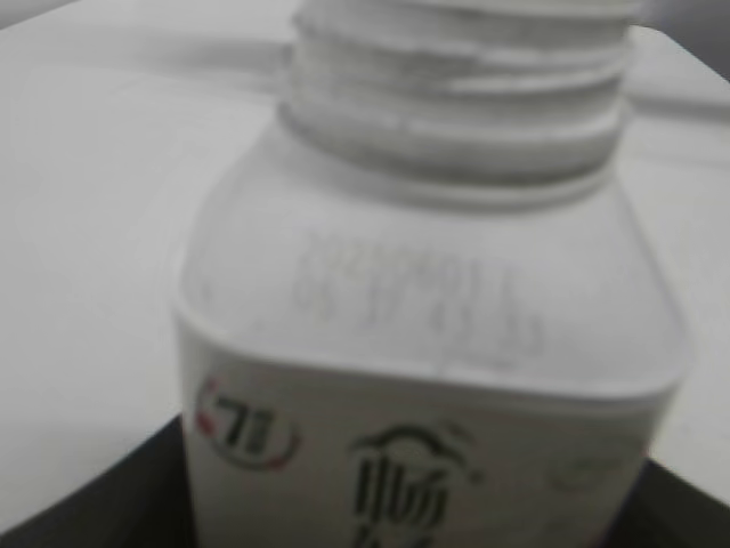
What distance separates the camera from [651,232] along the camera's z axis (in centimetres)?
25.3

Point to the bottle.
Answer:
[434,344]

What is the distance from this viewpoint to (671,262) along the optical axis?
0.23 metres

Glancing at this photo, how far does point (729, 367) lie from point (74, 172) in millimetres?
271

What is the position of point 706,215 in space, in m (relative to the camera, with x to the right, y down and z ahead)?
(0.162, -0.019, 0.269)

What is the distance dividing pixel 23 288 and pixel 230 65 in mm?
264

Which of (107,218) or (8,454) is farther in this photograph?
(107,218)

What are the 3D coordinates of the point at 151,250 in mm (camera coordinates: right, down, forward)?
(-80, -2, 211)

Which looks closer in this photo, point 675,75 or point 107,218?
point 107,218

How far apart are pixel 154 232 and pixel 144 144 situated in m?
0.09

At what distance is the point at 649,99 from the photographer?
39.8 cm

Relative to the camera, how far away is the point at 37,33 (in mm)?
435

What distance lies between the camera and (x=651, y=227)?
0.26 meters

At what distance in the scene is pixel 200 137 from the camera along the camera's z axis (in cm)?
30.1

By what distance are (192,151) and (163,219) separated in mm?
68

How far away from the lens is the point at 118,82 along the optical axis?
35.9 cm

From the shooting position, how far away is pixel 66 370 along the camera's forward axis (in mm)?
156

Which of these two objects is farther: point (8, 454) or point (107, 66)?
point (107, 66)
